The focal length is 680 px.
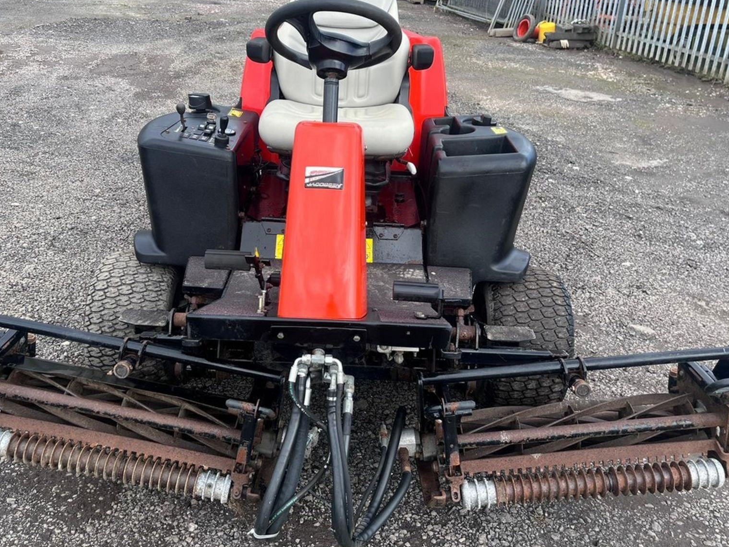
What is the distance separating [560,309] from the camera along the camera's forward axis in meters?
2.75

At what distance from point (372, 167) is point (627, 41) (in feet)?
26.1

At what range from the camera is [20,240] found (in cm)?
412

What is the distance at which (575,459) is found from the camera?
218 centimetres

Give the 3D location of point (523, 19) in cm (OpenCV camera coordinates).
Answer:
(253, -407, 1093)

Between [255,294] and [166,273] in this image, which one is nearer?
[255,294]

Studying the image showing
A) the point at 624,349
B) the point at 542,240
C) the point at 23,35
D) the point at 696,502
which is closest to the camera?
the point at 696,502

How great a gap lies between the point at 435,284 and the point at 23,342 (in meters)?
1.43

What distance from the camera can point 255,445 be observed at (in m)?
2.10

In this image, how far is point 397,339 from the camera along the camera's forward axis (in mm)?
2005

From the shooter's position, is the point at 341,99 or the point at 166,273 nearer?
the point at 166,273

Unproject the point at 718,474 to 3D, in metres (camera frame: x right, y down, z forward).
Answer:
(1.12, 0.64, 2.17)

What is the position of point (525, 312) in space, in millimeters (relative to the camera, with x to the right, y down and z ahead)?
(649, 159, 2742)

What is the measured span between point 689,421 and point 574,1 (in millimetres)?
9589

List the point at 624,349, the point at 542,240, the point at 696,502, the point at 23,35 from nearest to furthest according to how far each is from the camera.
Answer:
the point at 696,502, the point at 624,349, the point at 542,240, the point at 23,35

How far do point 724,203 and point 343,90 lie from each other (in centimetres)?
342

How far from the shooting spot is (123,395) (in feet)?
7.32

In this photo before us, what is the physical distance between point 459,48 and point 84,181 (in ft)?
21.5

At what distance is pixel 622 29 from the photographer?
31.6ft

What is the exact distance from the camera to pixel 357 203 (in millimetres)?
2147

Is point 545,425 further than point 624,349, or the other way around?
point 624,349

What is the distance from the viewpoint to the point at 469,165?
249 centimetres

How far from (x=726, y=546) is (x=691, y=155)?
15.4ft
